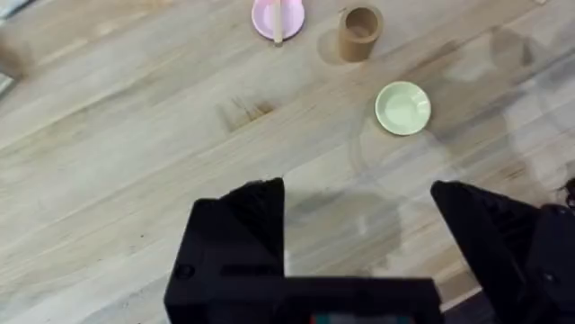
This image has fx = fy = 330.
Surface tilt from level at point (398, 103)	1 deg
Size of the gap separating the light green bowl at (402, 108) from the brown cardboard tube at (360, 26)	5.0 cm
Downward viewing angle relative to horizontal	82 deg
